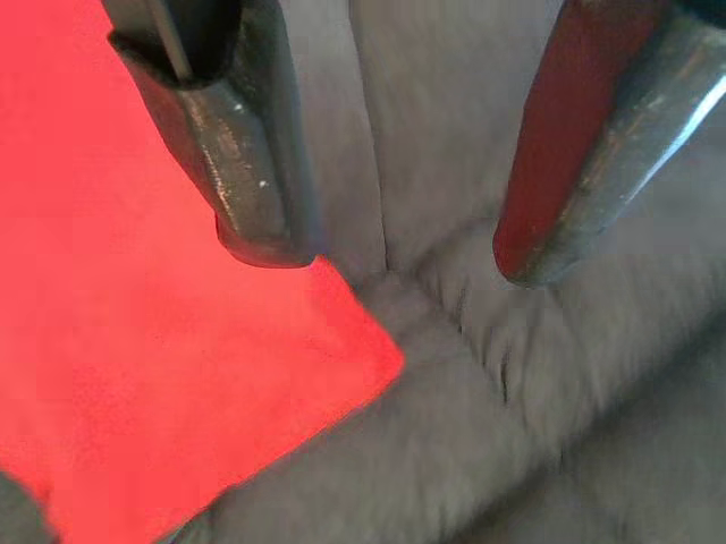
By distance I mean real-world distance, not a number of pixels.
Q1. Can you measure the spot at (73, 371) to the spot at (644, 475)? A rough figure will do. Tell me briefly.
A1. Close to 571 millimeters.

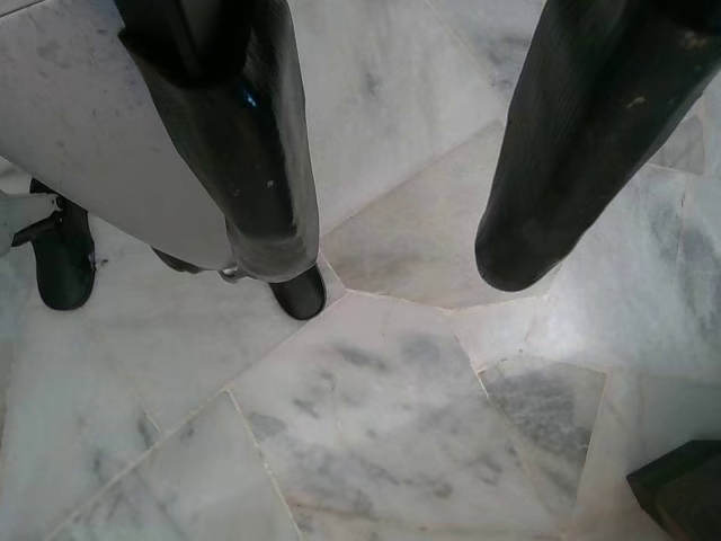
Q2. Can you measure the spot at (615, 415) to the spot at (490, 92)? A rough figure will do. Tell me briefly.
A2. Close to 499 millimeters.

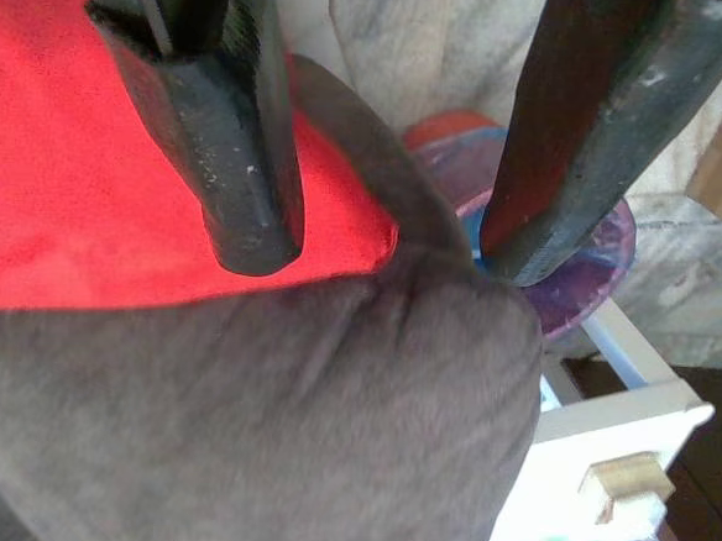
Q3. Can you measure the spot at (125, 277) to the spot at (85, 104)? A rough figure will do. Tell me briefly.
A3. Close to 51 millimeters.

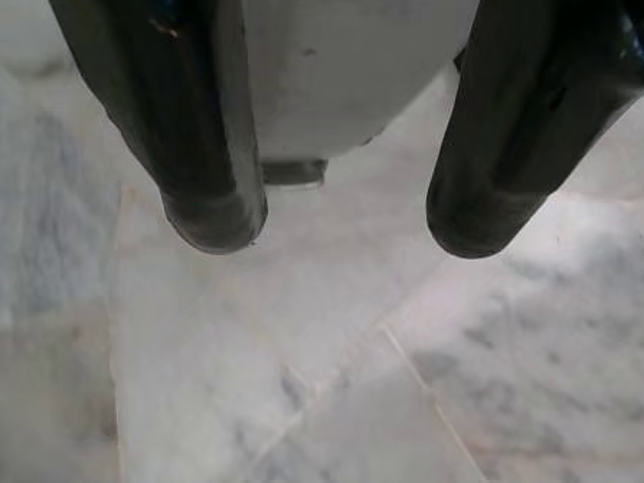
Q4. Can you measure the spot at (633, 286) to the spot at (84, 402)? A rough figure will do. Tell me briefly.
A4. Close to 614 millimeters.

